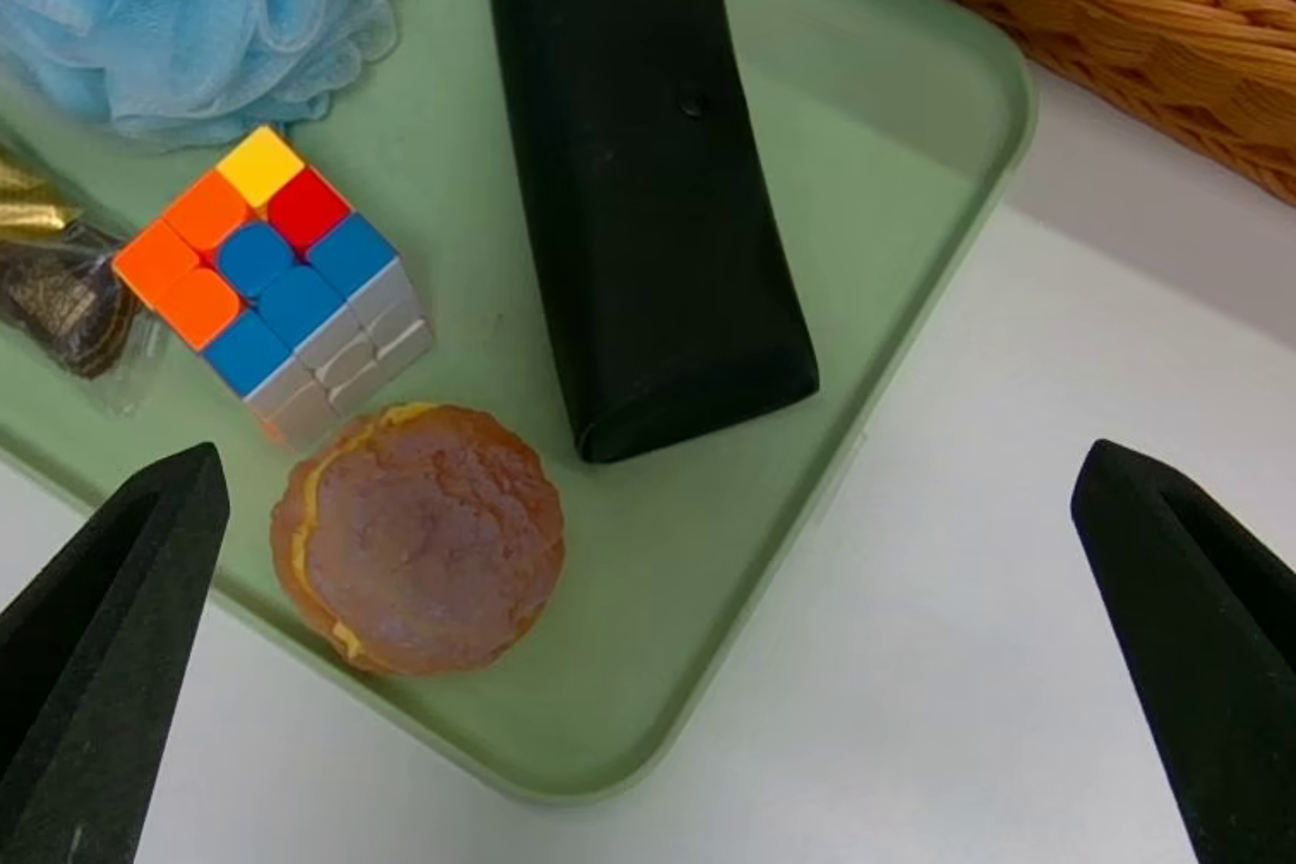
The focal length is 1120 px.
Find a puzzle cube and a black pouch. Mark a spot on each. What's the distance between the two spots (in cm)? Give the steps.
Puzzle cube: at (263, 268), depth ≈ 28.8 cm
Black pouch: at (683, 345), depth ≈ 29.7 cm
Gap across the image ≈ 11.1 cm
Depth gap = 29.7 − 28.8 = 0.9 cm
Total distance = √(gap across the image² + depth gap²) = √(11.1² + 0.9²) = 11.1 cm
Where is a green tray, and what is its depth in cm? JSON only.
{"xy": [888, 84], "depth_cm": 34.4}
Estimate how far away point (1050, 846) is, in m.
0.299
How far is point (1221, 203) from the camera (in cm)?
33.2
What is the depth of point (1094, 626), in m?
0.310
